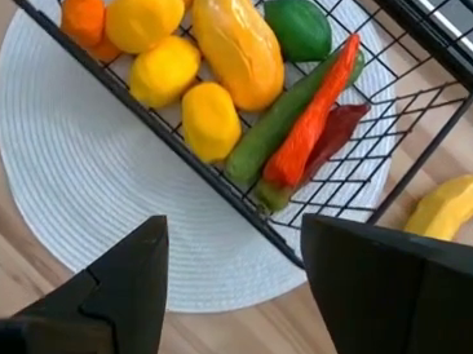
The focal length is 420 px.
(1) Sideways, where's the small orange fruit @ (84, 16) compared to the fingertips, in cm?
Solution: left by 10 cm
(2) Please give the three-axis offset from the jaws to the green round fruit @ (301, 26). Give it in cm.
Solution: right by 8 cm / up by 4 cm / forward by 28 cm
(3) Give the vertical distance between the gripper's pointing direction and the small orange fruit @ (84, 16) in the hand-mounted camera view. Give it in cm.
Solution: up by 5 cm
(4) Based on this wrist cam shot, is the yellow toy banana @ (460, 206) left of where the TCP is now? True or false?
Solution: false
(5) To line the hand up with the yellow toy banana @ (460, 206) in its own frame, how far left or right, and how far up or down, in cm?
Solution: right by 22 cm / down by 11 cm
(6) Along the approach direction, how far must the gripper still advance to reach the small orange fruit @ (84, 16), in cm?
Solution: 23 cm
